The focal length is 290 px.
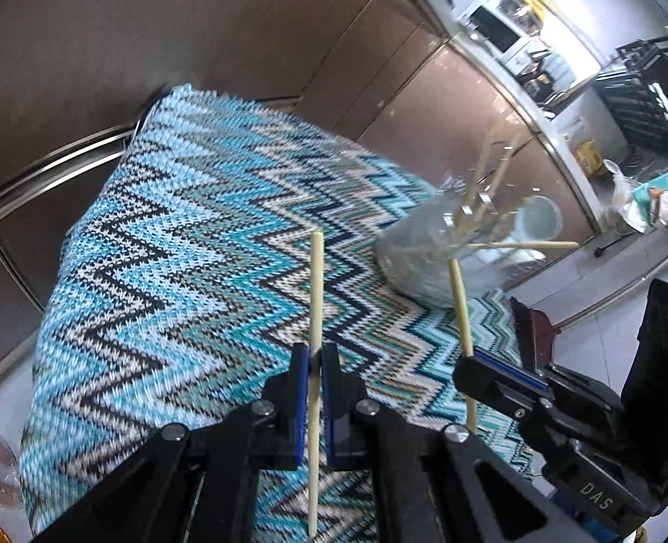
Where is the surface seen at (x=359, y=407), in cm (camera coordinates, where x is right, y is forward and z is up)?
(0.8, 7.8, -4.0)

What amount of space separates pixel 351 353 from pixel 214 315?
11.2cm

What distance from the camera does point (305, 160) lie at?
314 mm

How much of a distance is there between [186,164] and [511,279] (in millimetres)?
349

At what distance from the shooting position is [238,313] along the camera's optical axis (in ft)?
0.625

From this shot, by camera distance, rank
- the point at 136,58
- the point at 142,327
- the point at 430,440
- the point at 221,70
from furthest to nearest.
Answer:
the point at 221,70, the point at 136,58, the point at 142,327, the point at 430,440

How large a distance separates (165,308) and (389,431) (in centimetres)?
15.6

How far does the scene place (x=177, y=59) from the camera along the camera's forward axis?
21.9cm

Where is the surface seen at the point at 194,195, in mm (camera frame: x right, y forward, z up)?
(-114, 212, 64)

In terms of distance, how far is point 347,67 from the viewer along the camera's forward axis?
52.0 cm

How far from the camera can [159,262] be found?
0.172 metres

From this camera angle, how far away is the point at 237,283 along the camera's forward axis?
7.90 inches

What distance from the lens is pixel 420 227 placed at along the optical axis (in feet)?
0.813

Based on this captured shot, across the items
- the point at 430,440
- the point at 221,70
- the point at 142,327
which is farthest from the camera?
the point at 221,70

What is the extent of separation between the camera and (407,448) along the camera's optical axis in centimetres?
6.1

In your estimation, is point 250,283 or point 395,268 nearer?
point 250,283

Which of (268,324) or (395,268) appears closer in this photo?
(268,324)

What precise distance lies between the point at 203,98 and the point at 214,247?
0.678 ft

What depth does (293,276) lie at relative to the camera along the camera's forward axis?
0.231m

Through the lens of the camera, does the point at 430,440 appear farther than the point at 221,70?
No

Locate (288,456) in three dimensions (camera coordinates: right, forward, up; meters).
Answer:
(-0.011, 0.063, -0.048)

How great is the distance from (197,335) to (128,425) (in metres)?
0.075

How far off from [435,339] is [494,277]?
0.092 metres
